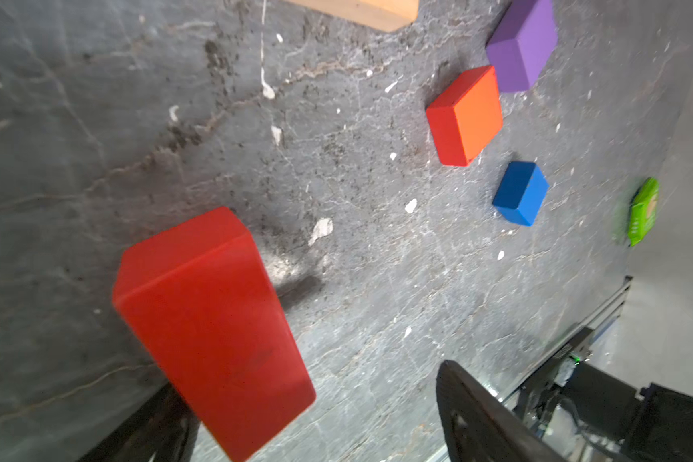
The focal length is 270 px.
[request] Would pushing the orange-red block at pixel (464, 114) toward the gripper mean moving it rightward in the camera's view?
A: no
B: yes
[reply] A
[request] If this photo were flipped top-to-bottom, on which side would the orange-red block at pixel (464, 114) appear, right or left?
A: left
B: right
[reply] B
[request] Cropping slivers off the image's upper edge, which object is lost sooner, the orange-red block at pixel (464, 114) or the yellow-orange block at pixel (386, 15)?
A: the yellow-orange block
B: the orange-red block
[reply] A
